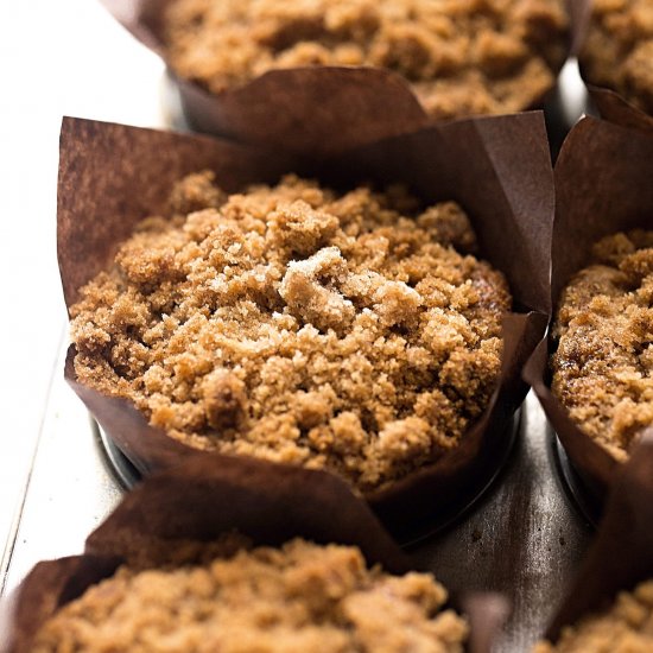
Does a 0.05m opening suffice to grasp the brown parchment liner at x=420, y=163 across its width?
nope
